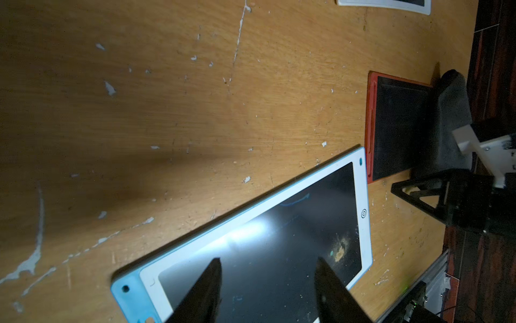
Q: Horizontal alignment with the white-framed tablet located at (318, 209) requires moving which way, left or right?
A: That's right.
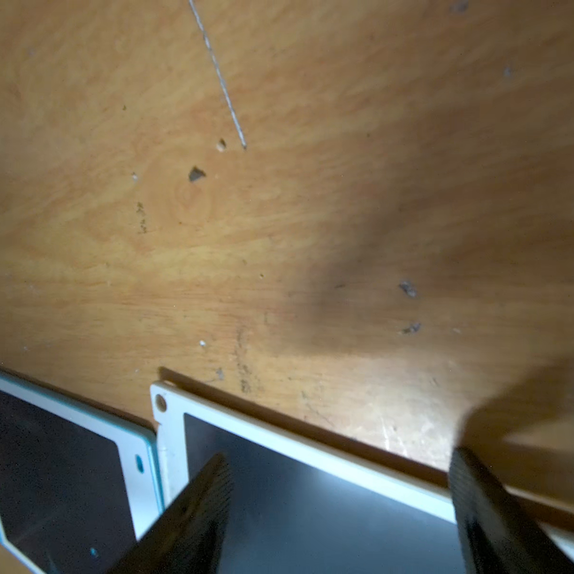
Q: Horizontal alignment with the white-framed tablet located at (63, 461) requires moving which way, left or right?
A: That's left.
